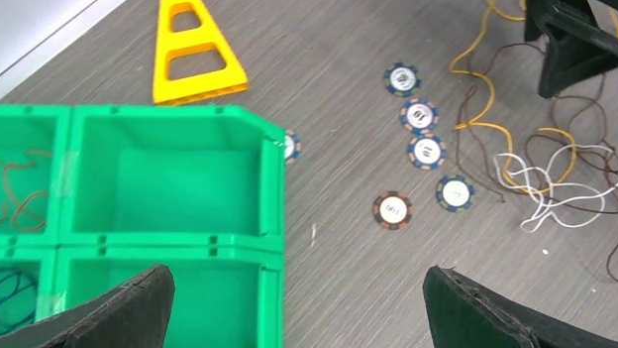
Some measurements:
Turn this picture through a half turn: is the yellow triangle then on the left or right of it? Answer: Right.
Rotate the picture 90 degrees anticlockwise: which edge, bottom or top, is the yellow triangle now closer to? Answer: Bottom.
